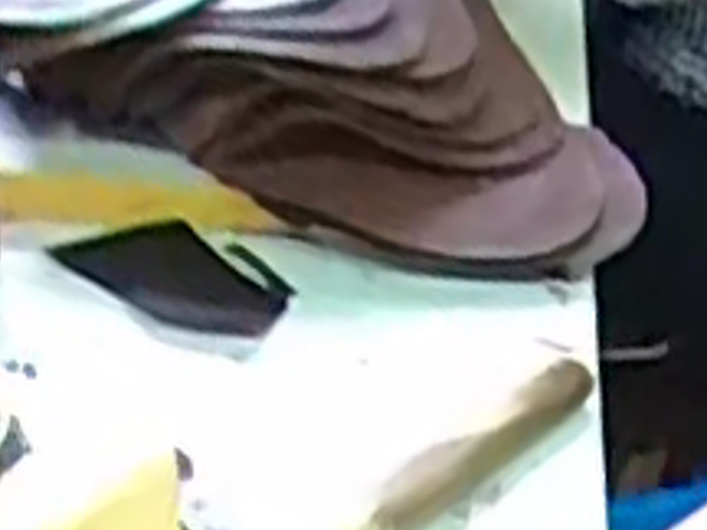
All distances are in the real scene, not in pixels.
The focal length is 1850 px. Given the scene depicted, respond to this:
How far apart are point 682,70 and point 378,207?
0.530 m

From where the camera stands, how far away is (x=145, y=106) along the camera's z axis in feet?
3.095

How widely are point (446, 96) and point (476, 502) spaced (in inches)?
12.06

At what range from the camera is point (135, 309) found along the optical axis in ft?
2.731

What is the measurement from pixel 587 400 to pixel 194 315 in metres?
0.184

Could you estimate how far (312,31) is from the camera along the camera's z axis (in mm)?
910

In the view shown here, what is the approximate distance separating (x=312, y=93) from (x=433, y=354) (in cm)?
15.4

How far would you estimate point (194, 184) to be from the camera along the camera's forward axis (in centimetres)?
92.6

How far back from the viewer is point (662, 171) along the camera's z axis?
147.8cm

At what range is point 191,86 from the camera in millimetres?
918

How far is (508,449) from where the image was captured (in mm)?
722

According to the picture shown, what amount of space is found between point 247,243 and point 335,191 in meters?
0.059

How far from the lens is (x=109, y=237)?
2.927 feet

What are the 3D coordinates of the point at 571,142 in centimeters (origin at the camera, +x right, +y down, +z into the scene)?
(11.0, -6.2, 93.5)

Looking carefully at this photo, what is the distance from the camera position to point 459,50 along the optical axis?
96.0cm

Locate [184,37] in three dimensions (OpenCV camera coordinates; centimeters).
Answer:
(-8.2, -11.1, 90.2)

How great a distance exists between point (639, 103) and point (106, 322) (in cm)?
68.6

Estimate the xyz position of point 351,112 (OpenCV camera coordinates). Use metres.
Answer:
(-0.001, -0.073, 0.894)
